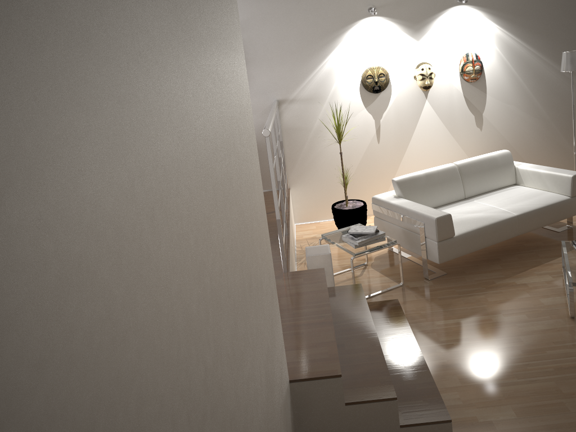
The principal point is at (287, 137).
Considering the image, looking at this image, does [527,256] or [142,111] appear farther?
[527,256]

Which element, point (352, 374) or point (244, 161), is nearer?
point (244, 161)

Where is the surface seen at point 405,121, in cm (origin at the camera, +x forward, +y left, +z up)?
(566, -135, 18)

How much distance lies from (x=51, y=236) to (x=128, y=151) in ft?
0.64

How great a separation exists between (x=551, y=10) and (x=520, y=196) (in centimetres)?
224

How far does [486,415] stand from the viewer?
2.57 meters

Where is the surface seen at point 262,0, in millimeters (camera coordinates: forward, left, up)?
(5456, 277, 1510)

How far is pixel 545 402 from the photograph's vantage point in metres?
2.60

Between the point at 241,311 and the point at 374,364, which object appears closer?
the point at 241,311

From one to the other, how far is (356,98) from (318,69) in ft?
1.79

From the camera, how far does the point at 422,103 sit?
18.5 feet

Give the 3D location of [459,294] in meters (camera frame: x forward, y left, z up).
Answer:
(3.80, -1.32, -1.21)

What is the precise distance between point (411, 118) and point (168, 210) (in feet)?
17.2

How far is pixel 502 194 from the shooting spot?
187 inches

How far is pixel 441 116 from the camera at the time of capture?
5652mm

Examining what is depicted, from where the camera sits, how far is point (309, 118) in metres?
5.66

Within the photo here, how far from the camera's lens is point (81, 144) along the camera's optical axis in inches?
17.3

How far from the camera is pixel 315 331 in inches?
107

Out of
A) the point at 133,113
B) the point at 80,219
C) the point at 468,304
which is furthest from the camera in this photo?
the point at 468,304

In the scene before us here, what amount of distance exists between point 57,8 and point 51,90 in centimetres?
8

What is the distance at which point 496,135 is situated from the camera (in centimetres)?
568

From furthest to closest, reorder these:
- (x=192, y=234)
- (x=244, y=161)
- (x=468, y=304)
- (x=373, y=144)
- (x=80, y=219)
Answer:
1. (x=373, y=144)
2. (x=468, y=304)
3. (x=244, y=161)
4. (x=192, y=234)
5. (x=80, y=219)

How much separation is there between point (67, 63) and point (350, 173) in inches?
214
